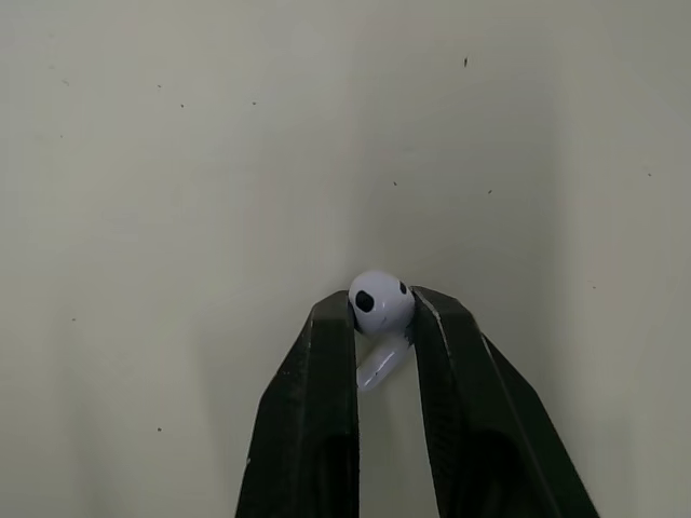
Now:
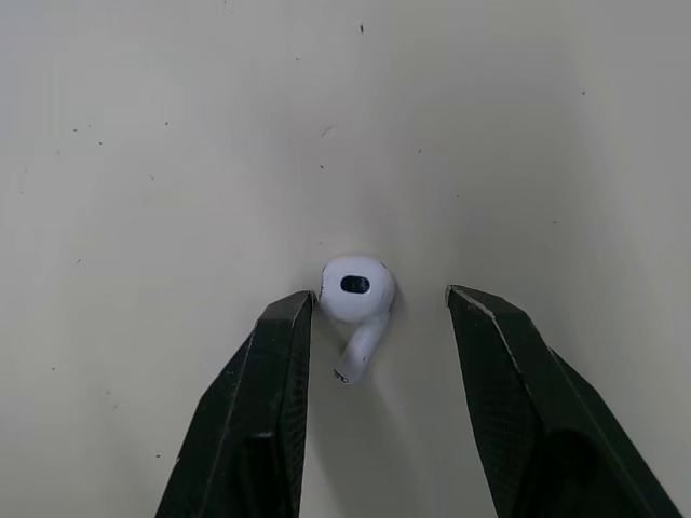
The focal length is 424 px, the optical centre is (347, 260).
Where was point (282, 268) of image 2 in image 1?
[348, 260]
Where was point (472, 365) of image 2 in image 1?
on the gripper
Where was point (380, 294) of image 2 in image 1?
moved
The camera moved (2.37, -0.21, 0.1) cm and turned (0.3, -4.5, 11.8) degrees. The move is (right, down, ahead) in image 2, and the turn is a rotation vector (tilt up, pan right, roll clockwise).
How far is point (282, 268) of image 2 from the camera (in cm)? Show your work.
Match in image 1: (348, 260)
Lens distortion: small
Without the rotation = (348, 260) rotated by (-0.3, 4.5, -11.8) degrees = (381, 259)
Parallax in x = 381 - 282 = 99 px
Pixels from centre = 381 - 347 = 34 px
Depth = (focal length * move right - pixels from centre * move ahead) / parallax = (424 * 2.37 - 34 * 0.1) / 99 = (1004.88 - 3.4) / 99 = 1001.48 / 99 = 10.1 cm
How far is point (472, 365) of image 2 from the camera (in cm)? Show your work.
Match in image 1: it moves with the camera, so can't triangulate
Estimated depth: about 8.2 cm
